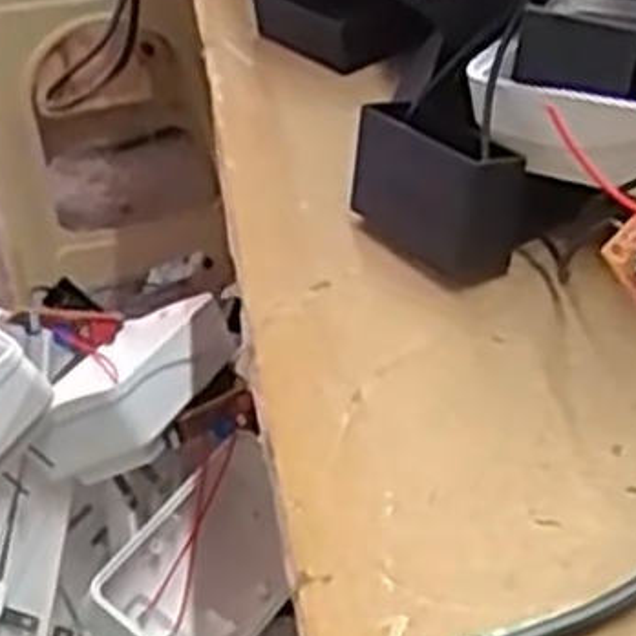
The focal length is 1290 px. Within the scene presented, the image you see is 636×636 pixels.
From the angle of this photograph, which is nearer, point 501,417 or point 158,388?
point 501,417

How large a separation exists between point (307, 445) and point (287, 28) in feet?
0.653

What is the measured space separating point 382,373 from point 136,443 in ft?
0.572

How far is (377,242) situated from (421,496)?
100 mm

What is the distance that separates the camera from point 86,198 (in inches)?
78.90

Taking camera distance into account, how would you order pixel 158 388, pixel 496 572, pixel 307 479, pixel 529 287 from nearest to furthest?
1. pixel 496 572
2. pixel 307 479
3. pixel 529 287
4. pixel 158 388

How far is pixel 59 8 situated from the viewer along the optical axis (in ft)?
4.718

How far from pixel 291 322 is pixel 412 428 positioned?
53 mm

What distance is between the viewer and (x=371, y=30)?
0.414 metres

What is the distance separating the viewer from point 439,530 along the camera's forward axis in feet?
0.829

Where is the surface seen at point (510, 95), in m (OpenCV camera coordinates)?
(0.046, -0.053, 0.314)

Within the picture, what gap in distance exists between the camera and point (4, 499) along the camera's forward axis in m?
0.456

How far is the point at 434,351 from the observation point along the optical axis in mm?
301

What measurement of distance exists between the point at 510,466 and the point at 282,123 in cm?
17.7

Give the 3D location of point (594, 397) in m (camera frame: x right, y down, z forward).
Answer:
(0.061, 0.017, 0.281)

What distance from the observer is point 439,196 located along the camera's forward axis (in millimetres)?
333

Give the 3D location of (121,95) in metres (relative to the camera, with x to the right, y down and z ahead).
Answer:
(-0.288, -0.325, 1.993)

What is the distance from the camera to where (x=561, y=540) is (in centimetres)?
24.9

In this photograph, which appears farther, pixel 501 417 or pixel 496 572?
pixel 501 417

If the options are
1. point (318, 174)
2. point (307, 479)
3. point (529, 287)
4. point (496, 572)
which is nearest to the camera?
point (496, 572)

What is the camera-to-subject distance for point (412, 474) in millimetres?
266

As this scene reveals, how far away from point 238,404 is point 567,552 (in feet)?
0.799
